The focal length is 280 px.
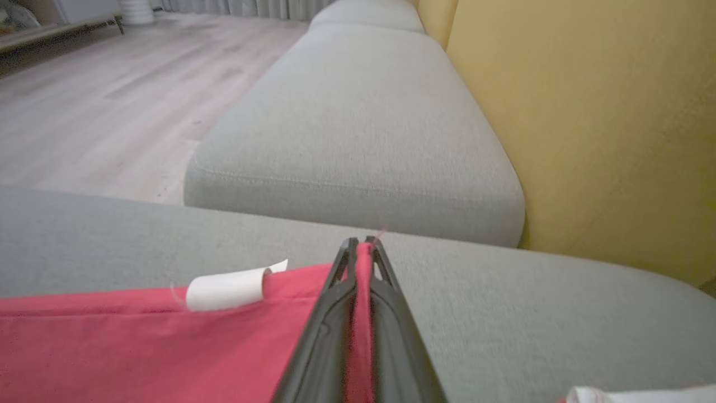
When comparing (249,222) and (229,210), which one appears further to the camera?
(229,210)

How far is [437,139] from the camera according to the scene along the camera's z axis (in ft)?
1.542

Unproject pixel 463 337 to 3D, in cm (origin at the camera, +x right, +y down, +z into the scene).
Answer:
(7.9, 8.5, 20.6)

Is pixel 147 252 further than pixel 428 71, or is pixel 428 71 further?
pixel 428 71

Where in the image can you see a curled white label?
(226,289)

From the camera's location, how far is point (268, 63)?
182.6 cm

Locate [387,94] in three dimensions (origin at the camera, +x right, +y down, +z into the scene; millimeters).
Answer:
(59, -265, 564)

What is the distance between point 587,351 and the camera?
0.208 m

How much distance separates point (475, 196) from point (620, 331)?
232 millimetres

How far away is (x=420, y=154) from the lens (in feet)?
1.433

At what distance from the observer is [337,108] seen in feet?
1.647

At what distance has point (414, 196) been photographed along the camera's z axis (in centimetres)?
40.4

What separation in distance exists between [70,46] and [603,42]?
306.8cm

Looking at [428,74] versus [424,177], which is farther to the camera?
[428,74]

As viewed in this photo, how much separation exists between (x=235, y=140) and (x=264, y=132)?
0.149ft

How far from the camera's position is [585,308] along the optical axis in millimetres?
245

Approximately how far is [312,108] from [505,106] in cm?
41.0

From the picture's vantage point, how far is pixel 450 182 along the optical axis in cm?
41.3
